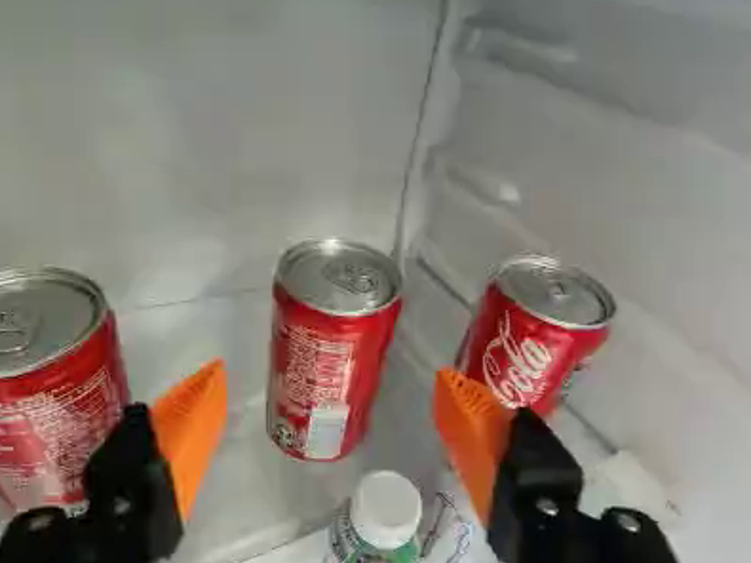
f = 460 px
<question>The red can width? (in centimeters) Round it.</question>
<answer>5 cm</answer>
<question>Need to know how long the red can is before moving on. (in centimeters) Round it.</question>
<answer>11 cm</answer>
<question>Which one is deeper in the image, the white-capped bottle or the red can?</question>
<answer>the white-capped bottle</answer>
